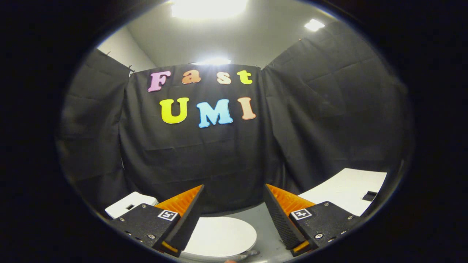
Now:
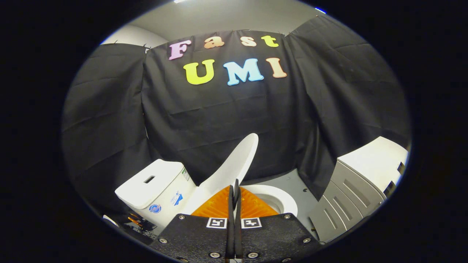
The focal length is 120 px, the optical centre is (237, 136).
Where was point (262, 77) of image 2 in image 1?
[231, 120]
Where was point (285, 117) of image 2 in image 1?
[252, 157]
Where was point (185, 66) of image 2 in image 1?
[161, 102]
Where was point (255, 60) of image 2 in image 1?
[227, 100]
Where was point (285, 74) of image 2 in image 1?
[254, 115]
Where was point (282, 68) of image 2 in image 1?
[251, 109]
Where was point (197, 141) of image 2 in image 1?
[169, 178]
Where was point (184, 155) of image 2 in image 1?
[158, 188]
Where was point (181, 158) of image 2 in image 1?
[155, 191]
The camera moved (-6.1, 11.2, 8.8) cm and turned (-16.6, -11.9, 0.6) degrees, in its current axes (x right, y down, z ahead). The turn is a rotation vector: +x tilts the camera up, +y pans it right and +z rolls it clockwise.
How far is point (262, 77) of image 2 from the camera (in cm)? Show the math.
Same point in image 1: (231, 120)
Lens distortion: too large to triangulate
Depth ≈ 103.8 cm
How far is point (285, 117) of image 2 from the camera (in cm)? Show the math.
Same point in image 1: (252, 157)
Lens distortion: small
Corrected for the turn = (252, 157) rotated by (16.6, 11.9, -0.6) degrees = (278, 122)
Shift in x = 278 − 285 = -7 px, too small to triangulate
Depth ≈ 110.0 cm
